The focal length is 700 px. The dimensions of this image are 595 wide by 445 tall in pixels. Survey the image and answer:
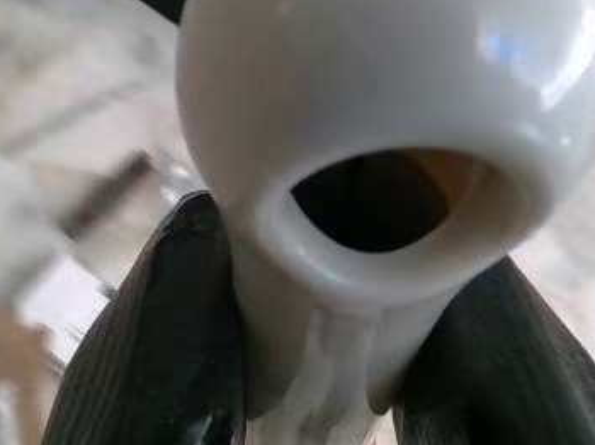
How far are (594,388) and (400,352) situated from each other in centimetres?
1.8

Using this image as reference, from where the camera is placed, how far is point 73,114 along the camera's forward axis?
3.093 feet

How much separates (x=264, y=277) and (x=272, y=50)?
0.02 metres

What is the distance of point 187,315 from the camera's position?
6.6 centimetres

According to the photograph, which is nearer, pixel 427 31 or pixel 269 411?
pixel 427 31

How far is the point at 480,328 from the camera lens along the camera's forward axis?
0.227ft

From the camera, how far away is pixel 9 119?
2.905ft

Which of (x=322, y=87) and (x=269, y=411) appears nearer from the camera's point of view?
(x=322, y=87)

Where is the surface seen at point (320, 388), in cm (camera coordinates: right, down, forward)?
(0.2, 1.7, 7.4)

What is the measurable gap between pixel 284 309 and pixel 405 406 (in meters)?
0.02

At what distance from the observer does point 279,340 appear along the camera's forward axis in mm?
68

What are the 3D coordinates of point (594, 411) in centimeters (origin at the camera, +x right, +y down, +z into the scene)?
(2.6, 1.7, 6.3)

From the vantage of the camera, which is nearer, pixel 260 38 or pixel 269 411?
pixel 260 38

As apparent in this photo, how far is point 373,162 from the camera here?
6.1 centimetres

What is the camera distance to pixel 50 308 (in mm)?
774

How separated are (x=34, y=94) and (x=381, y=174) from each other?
95.6 centimetres

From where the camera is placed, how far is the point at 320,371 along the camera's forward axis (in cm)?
7.1

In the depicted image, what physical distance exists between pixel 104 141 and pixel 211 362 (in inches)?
36.69

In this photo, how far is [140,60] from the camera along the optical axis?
1.06 m

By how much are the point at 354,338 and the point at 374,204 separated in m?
0.01

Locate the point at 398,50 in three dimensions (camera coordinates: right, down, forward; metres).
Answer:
(0.008, -0.014, 0.054)
